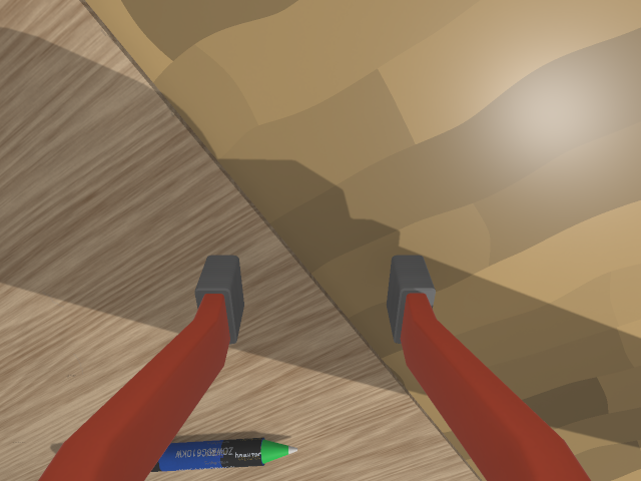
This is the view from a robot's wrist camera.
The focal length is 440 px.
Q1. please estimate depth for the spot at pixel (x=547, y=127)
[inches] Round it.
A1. Around 5in

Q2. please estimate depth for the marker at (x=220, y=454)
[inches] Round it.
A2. Around 8in

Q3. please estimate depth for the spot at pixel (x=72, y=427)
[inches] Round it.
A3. Around 8in

